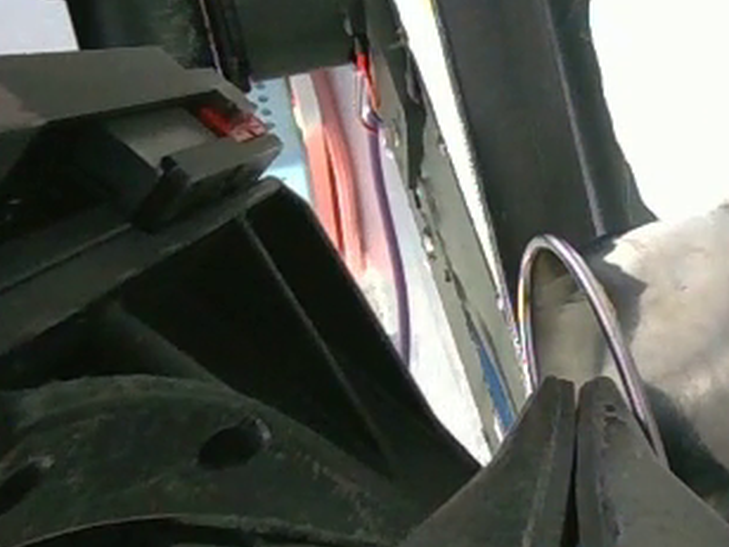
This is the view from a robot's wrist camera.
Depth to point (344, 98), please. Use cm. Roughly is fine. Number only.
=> 81
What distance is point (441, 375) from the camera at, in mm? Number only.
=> 612
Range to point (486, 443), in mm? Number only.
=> 487
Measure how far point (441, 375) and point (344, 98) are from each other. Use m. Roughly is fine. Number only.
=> 0.28
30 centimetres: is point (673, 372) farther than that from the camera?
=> No
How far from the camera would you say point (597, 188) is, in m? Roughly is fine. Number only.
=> 0.24
